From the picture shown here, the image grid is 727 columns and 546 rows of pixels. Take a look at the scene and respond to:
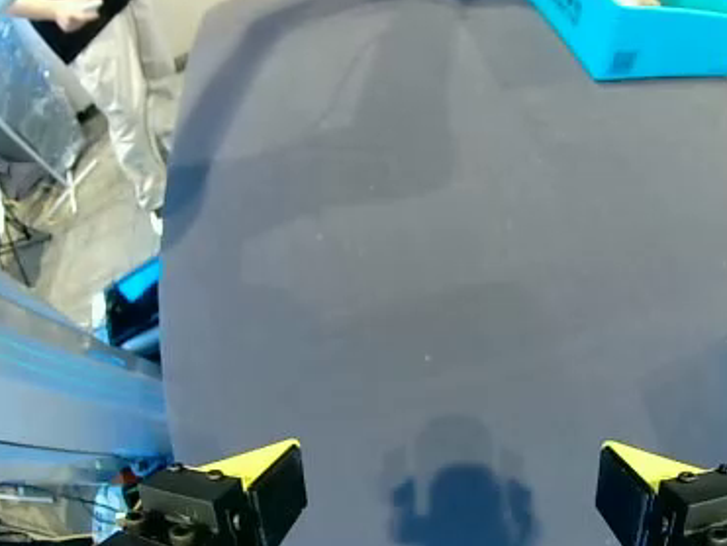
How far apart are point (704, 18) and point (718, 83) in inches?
6.46

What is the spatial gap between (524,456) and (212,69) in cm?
77.4

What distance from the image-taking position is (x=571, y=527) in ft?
0.960

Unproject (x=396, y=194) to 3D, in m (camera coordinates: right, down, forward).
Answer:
(0.036, -0.090, 0.467)

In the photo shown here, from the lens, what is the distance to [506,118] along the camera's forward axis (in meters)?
0.482

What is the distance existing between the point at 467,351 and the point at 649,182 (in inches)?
12.24

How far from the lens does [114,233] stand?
1.675 m

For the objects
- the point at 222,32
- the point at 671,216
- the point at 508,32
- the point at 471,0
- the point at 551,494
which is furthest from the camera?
the point at 222,32

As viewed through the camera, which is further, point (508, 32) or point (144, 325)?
point (144, 325)

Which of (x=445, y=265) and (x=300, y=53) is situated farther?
(x=300, y=53)

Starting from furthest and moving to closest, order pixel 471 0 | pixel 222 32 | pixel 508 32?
pixel 222 32
pixel 471 0
pixel 508 32

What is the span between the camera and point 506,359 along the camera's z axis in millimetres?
370

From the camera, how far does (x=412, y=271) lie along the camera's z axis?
426 mm

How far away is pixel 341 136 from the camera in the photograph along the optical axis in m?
0.522

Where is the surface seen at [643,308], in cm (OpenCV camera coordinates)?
(28.7, 3.4, 35.4)

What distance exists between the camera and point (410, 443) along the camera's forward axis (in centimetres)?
36.0

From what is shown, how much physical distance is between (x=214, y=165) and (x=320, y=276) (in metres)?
0.256

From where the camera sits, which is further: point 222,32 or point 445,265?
point 222,32

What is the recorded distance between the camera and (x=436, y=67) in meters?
0.544

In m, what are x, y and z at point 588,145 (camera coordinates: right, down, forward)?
(0.273, -0.166, 0.443)

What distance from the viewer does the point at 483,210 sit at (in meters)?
0.436

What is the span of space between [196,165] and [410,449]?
1.576 ft

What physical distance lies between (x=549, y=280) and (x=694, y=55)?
467 millimetres
